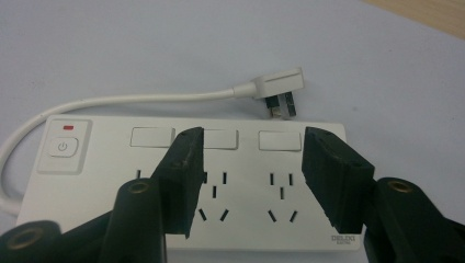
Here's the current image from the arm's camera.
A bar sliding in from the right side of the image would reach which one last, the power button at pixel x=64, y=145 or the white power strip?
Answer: the power button
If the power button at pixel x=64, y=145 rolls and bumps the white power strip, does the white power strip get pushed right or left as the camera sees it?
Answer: right
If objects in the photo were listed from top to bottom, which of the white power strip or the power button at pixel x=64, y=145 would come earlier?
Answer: the power button
